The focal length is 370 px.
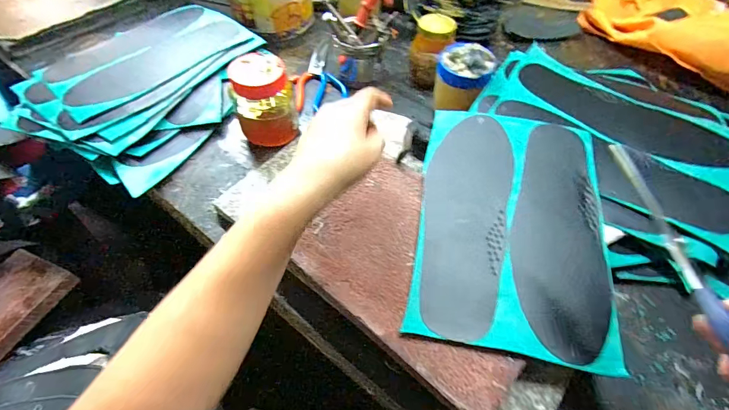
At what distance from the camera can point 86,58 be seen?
0.58 meters

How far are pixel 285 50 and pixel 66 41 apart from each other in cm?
41.1

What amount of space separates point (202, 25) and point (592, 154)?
2.097 ft

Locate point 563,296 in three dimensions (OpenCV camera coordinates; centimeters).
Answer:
(18.6, 8.6, 34.8)

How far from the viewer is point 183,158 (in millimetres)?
507

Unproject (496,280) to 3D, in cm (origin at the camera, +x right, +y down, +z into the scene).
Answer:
(12.7, 7.2, 35.7)

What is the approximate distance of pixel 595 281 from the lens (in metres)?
0.35

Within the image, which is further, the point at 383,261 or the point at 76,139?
the point at 76,139

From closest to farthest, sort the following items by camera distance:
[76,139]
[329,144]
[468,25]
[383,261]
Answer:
[329,144]
[383,261]
[76,139]
[468,25]

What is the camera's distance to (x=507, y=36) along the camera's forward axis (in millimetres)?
698

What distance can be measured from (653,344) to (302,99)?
21.01 inches

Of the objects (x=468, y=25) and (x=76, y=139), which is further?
(x=468, y=25)

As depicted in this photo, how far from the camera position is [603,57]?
0.66 m

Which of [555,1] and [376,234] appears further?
[555,1]

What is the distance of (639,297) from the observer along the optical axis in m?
0.39

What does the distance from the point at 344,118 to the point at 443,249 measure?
0.536 feet

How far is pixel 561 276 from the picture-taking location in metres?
0.36

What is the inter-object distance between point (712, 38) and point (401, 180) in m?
0.55

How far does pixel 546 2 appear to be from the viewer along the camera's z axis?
78.0cm

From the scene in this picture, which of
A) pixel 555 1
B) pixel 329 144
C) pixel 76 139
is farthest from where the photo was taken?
pixel 555 1

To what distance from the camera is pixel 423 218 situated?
39.5 centimetres

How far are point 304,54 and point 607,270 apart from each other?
1.859 feet

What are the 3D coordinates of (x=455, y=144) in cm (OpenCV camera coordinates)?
(10.9, -7.2, 44.6)
